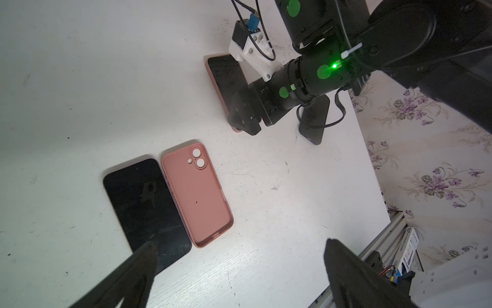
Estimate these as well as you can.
Drag the bare phone horizontally toward the nearest side edge of the frame. Which of its sides is at the front, left or right? -> left
Would the bare phone be right of centre in a horizontally flipped copy of this image? -> yes
